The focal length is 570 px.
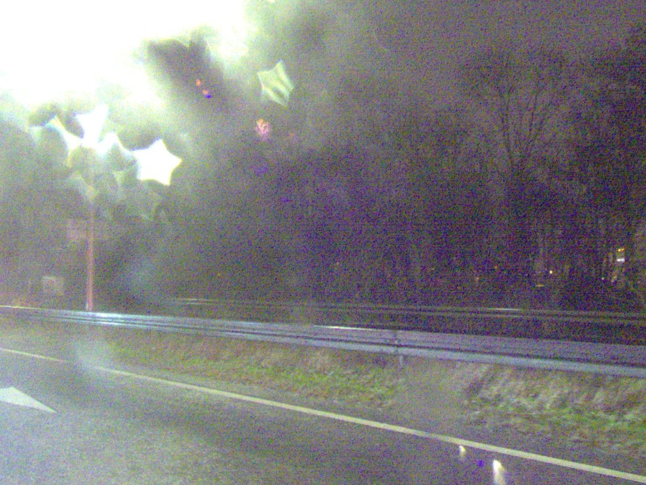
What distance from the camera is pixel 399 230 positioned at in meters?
23.5

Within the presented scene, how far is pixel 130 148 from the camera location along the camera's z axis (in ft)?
160

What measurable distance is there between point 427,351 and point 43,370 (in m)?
6.31

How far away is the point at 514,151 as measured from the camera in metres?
41.2

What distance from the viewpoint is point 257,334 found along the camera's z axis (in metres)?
8.87

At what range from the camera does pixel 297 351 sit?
8651mm

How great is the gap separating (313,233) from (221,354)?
5343 cm

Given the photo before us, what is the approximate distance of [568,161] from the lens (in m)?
53.6

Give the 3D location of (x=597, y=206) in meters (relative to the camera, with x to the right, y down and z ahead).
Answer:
(25.13, -3.18, 51.67)

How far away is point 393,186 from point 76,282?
99.2 feet

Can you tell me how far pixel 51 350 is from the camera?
1149 centimetres

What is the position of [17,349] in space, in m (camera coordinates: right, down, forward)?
(-6.42, 2.19, 12.03)

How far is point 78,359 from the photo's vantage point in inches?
401

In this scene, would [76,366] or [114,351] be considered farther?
[114,351]

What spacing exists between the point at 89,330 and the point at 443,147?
1835cm

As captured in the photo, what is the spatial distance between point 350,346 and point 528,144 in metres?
37.5

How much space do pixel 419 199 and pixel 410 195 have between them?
462 millimetres

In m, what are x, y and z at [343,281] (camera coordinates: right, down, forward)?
(1.00, 1.80, 27.38)

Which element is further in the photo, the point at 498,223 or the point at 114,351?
the point at 498,223

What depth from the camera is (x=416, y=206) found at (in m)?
23.0

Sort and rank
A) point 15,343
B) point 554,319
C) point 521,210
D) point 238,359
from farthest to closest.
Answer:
point 521,210, point 554,319, point 15,343, point 238,359

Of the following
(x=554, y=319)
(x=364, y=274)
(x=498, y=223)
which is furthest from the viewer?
(x=498, y=223)

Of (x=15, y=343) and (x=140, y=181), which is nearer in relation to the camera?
(x=15, y=343)
